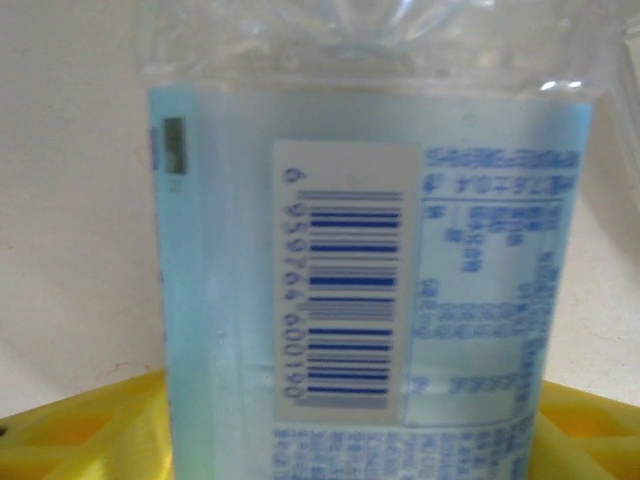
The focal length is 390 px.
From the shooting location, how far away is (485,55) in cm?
8.8

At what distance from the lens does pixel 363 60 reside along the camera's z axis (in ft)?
0.29

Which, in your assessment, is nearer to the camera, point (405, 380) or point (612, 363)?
point (405, 380)

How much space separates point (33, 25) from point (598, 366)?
164 millimetres

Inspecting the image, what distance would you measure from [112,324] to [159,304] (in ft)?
0.05

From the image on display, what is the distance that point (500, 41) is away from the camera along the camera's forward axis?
0.09m

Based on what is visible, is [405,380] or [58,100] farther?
[58,100]

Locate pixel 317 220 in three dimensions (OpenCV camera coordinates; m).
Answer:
(0.000, -0.003, 0.054)

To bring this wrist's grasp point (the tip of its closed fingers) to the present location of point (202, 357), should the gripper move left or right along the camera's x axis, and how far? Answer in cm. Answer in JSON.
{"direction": "left", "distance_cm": 1.9}

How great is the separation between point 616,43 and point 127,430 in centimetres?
12.7

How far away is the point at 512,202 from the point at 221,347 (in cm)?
4.6

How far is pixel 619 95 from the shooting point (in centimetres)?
9.1

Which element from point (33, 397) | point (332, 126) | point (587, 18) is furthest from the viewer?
point (33, 397)

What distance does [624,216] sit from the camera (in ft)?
0.32

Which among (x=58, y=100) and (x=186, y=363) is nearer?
(x=186, y=363)

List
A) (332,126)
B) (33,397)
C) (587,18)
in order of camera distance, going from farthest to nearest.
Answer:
(33,397)
(587,18)
(332,126)

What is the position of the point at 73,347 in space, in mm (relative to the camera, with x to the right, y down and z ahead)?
(-67, 29, 105)

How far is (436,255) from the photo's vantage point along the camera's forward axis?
0.06m

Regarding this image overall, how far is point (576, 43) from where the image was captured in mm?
88

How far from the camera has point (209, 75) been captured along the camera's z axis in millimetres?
88

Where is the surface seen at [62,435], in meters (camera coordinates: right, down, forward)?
(-0.046, 0.035, 0.069)

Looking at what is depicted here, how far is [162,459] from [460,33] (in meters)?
0.11

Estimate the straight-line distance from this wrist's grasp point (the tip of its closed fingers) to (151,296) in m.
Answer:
0.05

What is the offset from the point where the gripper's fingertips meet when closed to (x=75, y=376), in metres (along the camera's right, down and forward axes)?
(-0.069, 0.003, 0.013)

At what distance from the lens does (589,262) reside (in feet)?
0.33
